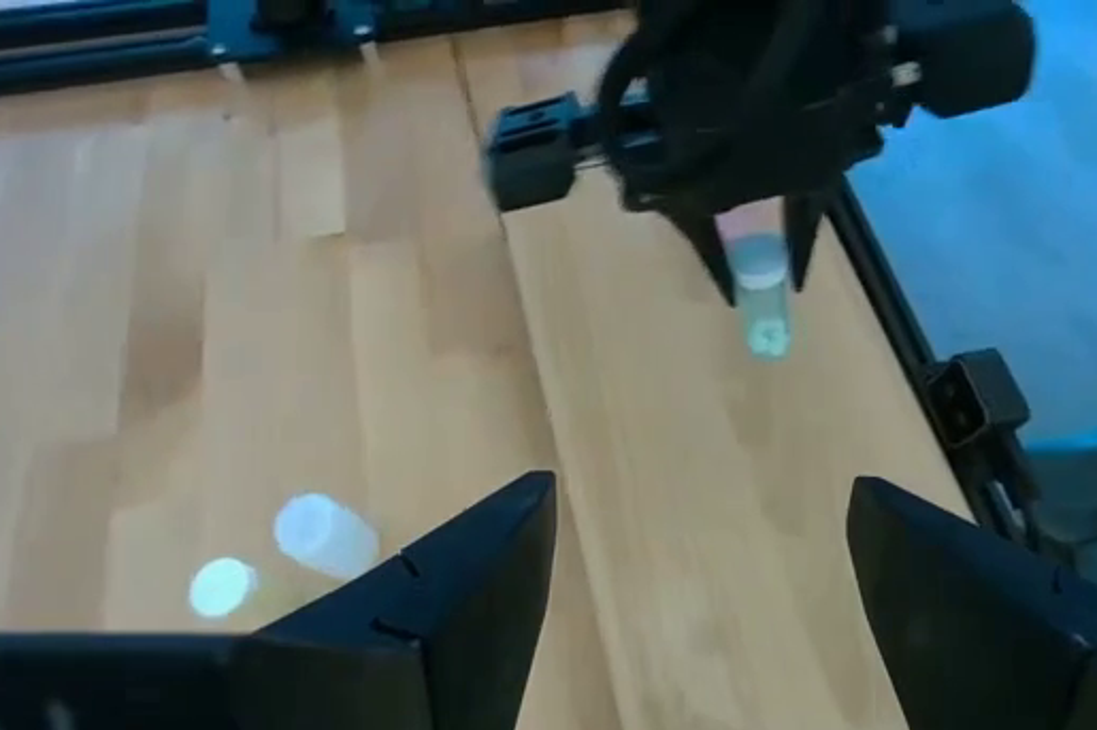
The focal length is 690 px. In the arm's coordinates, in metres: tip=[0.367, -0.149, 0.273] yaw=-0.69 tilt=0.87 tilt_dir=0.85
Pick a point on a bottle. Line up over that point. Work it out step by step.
Bottle: pixel (765, 309)
Spot straight below the gripper: (652, 685)
Offset right in the image: about 0.048 m
Offset up in the image: about 0.146 m
Image right, in the arm's axes = (cos(yaw), sin(yaw)) = (cos(-0.69), sin(-0.69)) = (0.771, -0.637)
Image up, in the arm's axes = (-sin(yaw), cos(yaw)) = (0.637, 0.771)
Move = offset right * image right + offset up * image up = 0.048 * (0.771, -0.637) + 0.146 * (0.637, 0.771) = (0.130, 0.082) m
Target = tip + move = (0.367, -0.149) + (0.130, 0.082) = (0.497, -0.067) m
Length of the move = sqrt(0.130^2 + 0.082^2) = 0.154 m
Lined up before moving (within 0.02 m)? 0.154 >= 0.02, so no
